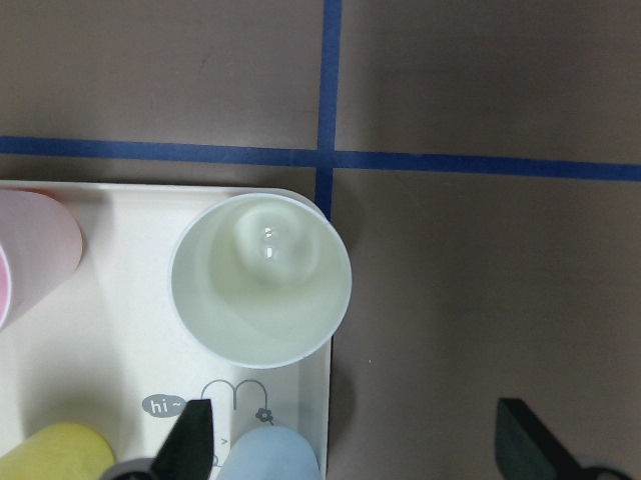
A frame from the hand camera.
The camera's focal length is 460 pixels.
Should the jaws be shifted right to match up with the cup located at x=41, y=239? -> no
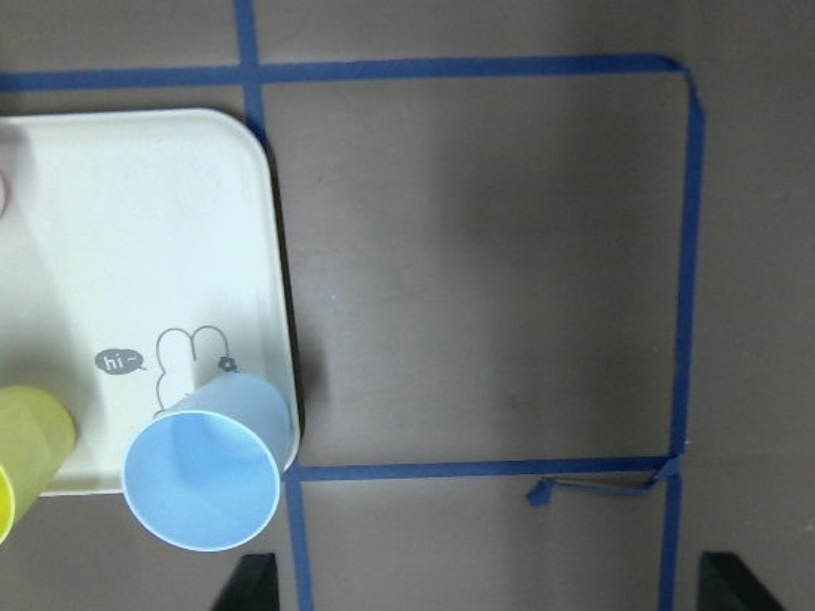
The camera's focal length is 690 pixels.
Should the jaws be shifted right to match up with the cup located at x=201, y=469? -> no
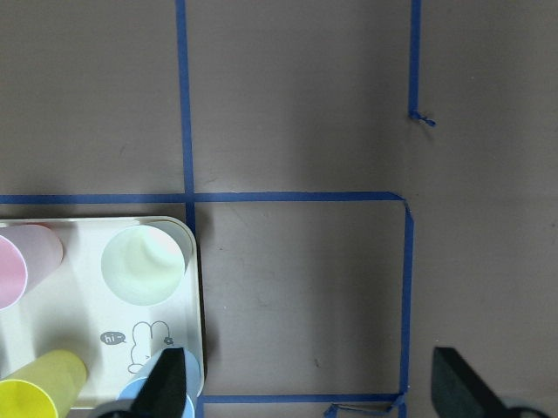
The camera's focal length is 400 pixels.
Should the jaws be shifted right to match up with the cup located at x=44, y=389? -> no
